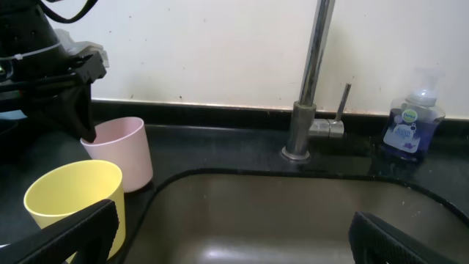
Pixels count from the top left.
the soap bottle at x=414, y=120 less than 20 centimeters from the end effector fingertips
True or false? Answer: false
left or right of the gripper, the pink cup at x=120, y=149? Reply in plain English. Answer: I'd say left.
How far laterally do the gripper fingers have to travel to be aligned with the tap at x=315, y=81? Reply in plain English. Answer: Best guess: 9.7 centimeters to the right.
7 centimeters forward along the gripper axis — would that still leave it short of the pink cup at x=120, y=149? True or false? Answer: true
